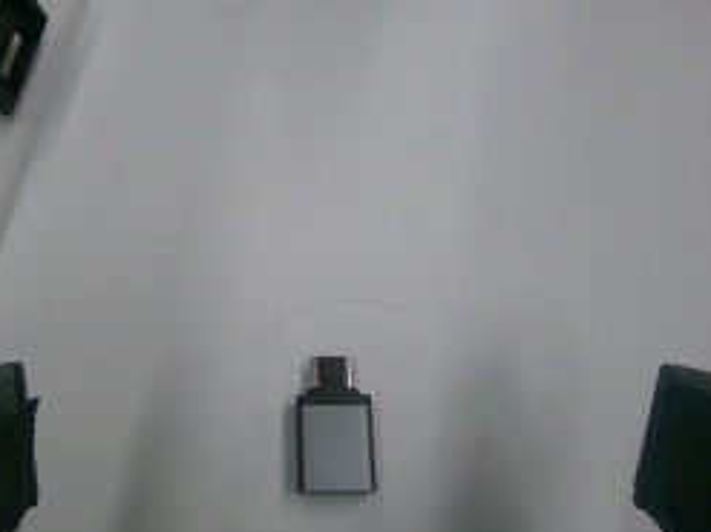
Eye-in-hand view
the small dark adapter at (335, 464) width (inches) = 0.5
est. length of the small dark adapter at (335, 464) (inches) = 1.0
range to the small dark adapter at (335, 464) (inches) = 4.6
